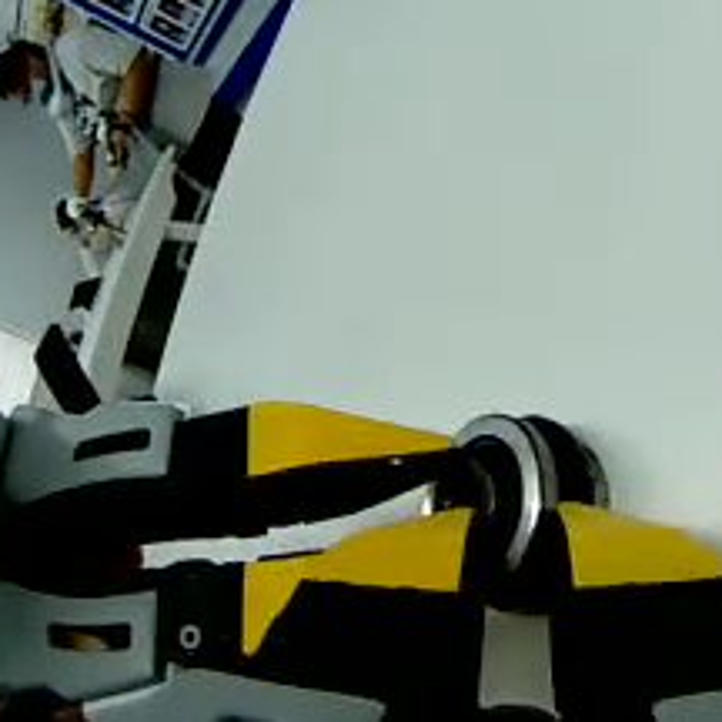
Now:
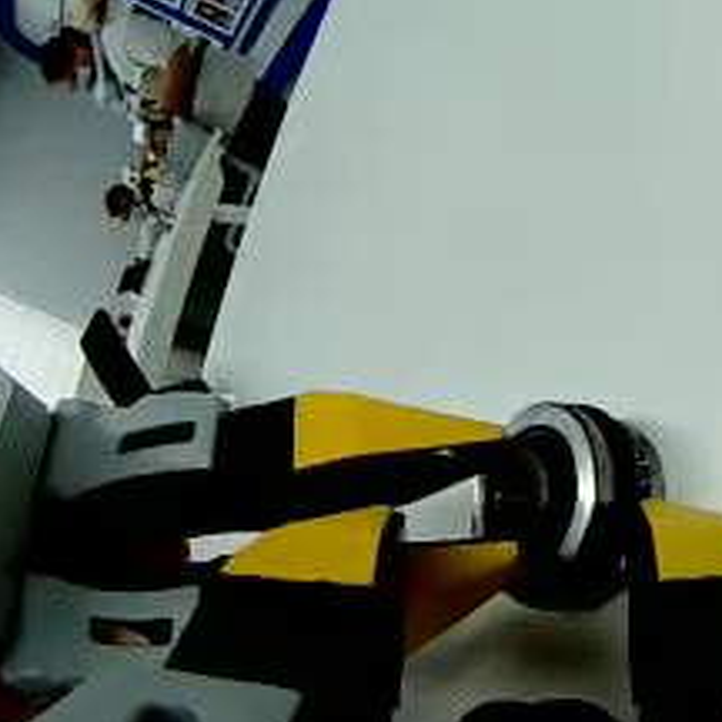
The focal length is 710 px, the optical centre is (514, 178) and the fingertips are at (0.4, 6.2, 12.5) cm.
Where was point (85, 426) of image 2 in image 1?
[40, 433]
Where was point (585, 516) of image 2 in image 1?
[531, 523]
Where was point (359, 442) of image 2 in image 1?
[311, 451]
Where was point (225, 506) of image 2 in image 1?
[180, 513]
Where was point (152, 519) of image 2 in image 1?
[107, 526]
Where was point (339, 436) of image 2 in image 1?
[291, 444]
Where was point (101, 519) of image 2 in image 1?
[58, 525]
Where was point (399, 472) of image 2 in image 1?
[350, 480]
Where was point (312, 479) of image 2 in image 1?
[265, 486]
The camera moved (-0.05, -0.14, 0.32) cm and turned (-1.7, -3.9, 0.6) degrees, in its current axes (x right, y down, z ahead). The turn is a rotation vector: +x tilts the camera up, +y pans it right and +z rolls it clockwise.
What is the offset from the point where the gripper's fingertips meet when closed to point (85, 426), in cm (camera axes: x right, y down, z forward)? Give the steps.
In image 1: (40, 433)
Lens distortion: too large to triangulate
Estimated depth ≈ 16.3 cm
Right of the camera ≈ -12.0 cm
Down from the camera ≈ 6.9 cm
Offset = (right, down, depth) − fingertips = (-12.0, 6.9, 16.3) − (0.4, 6.2, 12.5) = (-12.4, 0.7, 3.8) cm
Between the fingers? no
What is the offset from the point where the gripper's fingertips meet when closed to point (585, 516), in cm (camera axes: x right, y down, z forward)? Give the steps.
In image 1: (531, 523)
Lens distortion: large, but it has little effect on this depth
Without the rotation = (531, 523) rotated by (1.7, 3.9, -0.6) degrees = (582, 498)
Shift in y = 498 − 516 = -18 px
Pixels from centre = 498 − 178 = 320 px
Depth = (focal length × move down − pixels from centre × move ahead) / shift = (710 × (-0.14) − 320 × 0.32) / (-18) = (-99.4 − 102.4) / (-18) = -201.8 / (-18) = 11.2 cm
Right of the camera ≈ 1.2 cm
Down from the camera ≈ 5.8 cm
Offset = (right, down, depth) − fingertips = (1.2, 5.8, 11.2) − (0.4, 6.2, 12.5) = (0.8, -0.4, -1.3) cm
Between the fingers? yes
